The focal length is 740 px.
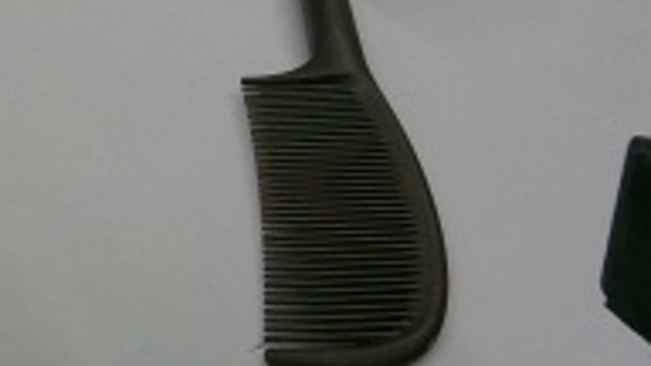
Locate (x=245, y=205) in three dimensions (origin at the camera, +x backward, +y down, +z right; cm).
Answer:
(-22.2, 0.6, -2.4)

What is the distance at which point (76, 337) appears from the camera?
7.14 inches

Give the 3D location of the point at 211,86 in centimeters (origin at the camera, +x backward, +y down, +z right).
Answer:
(-25.7, -3.4, -4.0)

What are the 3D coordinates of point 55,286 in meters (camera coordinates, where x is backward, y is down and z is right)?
(-0.190, 0.028, -0.072)

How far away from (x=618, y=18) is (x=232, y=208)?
0.661 ft

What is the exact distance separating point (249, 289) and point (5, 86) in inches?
4.48

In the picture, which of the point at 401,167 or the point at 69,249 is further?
the point at 401,167

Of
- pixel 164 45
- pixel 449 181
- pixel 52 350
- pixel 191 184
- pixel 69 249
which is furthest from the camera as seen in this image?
pixel 164 45

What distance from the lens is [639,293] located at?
0.097 m

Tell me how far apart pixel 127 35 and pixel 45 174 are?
7.7cm

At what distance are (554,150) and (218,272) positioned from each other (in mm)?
125

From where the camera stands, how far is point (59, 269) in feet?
0.634

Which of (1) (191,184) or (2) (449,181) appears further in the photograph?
(2) (449,181)

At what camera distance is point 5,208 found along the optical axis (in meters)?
0.203

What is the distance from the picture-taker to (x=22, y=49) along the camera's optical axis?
0.832 feet

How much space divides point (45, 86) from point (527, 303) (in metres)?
0.165

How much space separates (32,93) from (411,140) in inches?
5.10

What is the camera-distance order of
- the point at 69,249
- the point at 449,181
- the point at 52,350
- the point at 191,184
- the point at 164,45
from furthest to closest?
the point at 164,45 → the point at 449,181 → the point at 191,184 → the point at 69,249 → the point at 52,350

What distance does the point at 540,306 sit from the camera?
0.712ft

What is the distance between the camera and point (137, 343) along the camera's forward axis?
0.184m

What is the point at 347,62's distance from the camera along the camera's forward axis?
0.258 metres

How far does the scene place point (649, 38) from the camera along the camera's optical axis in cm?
32.4
